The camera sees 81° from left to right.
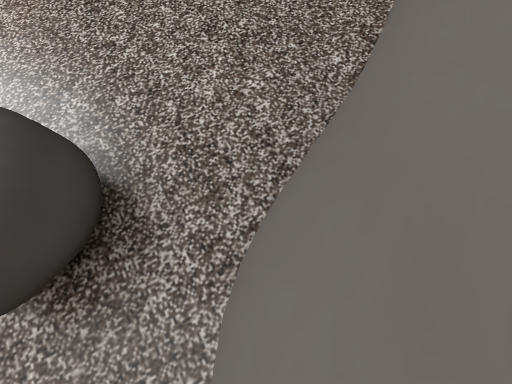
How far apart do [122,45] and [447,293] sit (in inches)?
39.32

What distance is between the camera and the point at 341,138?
18.8cm

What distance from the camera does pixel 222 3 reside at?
91.9cm

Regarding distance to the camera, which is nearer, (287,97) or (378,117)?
(378,117)

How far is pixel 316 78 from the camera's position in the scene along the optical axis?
78.9 centimetres

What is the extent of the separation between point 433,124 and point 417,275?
2.89 inches

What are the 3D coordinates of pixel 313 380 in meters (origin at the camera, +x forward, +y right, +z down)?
(0.110, 0.021, 0.069)

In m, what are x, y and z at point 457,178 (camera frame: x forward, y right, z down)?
(0.116, 0.078, -0.005)

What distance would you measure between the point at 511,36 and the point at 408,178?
81 millimetres

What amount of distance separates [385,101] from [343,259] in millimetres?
101

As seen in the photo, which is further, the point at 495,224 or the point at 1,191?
the point at 1,191

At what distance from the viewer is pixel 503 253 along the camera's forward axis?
93 mm

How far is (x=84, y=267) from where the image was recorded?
618mm

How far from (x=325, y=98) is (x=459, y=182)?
69.6cm

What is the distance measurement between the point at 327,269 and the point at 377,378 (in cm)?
4.4

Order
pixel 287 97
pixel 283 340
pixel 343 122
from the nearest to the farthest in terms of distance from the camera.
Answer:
pixel 283 340, pixel 343 122, pixel 287 97

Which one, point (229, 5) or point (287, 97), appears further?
point (229, 5)

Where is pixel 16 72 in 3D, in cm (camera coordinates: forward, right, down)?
(84.1, -67.0, -33.4)

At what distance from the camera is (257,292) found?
0.530 ft

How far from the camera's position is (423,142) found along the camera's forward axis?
13.6 cm

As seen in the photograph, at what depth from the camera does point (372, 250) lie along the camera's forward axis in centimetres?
12.1

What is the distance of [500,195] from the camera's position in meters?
0.103

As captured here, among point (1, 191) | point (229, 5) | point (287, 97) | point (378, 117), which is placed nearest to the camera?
point (378, 117)
